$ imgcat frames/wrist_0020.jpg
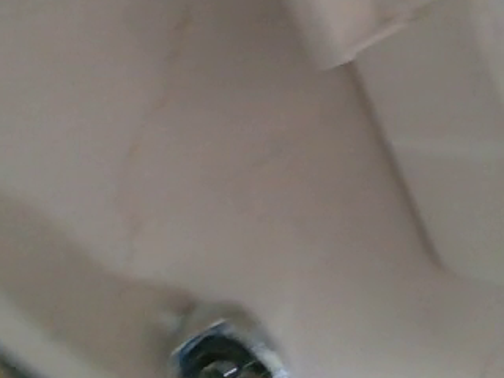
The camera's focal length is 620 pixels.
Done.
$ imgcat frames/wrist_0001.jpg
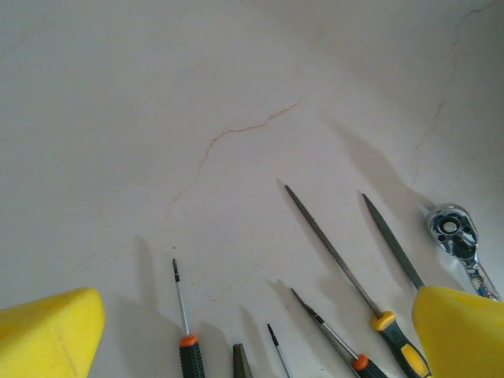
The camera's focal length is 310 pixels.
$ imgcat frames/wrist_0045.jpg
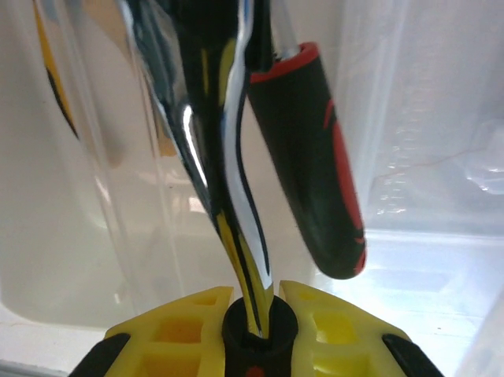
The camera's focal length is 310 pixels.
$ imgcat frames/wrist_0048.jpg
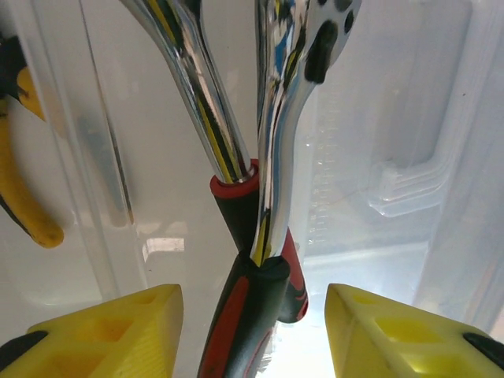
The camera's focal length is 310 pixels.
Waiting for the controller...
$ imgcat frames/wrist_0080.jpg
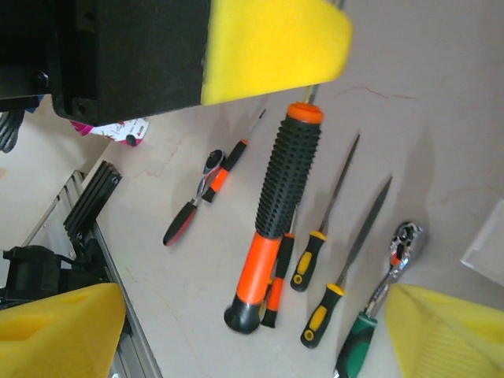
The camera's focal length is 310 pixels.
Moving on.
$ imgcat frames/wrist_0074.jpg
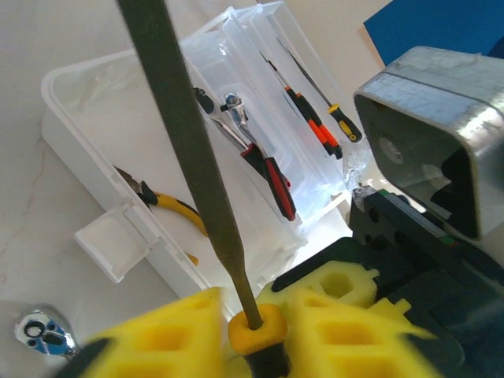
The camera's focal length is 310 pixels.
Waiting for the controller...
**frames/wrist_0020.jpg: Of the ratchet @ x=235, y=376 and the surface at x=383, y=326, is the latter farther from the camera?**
Yep.

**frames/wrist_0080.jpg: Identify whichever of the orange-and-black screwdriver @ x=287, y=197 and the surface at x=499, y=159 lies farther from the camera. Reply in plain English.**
Seen from the camera, of the orange-and-black screwdriver @ x=287, y=197 and the surface at x=499, y=159 the further one is the surface at x=499, y=159.

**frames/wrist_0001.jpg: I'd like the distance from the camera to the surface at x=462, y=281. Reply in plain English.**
The distance between the lens and the surface at x=462, y=281 is 230 mm.

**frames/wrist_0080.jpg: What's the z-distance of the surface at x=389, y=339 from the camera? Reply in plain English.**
The surface at x=389, y=339 appears at a camera distance of 250 mm.

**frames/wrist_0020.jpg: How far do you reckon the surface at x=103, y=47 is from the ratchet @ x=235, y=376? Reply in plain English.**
As the crow flies, the surface at x=103, y=47 to the ratchet @ x=235, y=376 is 101 mm.

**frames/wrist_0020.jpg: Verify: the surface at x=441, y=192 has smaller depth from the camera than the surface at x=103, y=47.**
Nope.

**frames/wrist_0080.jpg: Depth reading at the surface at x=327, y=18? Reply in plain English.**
The range from the camera to the surface at x=327, y=18 is 72 mm.

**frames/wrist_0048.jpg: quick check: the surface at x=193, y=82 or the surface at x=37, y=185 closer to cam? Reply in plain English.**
Comparing how far the surface at x=193, y=82 and the surface at x=37, y=185 are from the camera, the nearer is the surface at x=193, y=82.

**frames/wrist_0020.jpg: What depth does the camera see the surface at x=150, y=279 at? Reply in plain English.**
Along the camera's viewing axis, the surface at x=150, y=279 is 186 mm out.

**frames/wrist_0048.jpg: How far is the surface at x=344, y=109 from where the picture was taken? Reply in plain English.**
The camera sees the surface at x=344, y=109 at a depth of 171 mm.

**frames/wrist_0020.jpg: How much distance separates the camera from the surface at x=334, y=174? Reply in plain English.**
Seen from the camera, the surface at x=334, y=174 lies at a depth of 216 mm.

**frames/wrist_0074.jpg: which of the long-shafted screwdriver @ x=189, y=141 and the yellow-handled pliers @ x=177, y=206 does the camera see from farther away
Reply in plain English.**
Between the long-shafted screwdriver @ x=189, y=141 and the yellow-handled pliers @ x=177, y=206, the object deeper in the scene is the yellow-handled pliers.

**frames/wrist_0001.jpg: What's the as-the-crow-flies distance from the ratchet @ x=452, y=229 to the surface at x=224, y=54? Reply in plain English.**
The ratchet @ x=452, y=229 and the surface at x=224, y=54 sit about 209 mm from each other.

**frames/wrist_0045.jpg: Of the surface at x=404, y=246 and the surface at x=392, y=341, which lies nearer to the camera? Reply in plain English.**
Of the surface at x=392, y=341 and the surface at x=404, y=246, the one nearer the lens is the surface at x=392, y=341.

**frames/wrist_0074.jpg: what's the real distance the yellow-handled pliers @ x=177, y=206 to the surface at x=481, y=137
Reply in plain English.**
The actual distance between the yellow-handled pliers @ x=177, y=206 and the surface at x=481, y=137 is close to 294 mm.

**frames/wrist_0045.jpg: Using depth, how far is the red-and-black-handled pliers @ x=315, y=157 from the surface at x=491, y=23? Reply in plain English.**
distance from the red-and-black-handled pliers @ x=315, y=157 to the surface at x=491, y=23 is roughly 116 mm

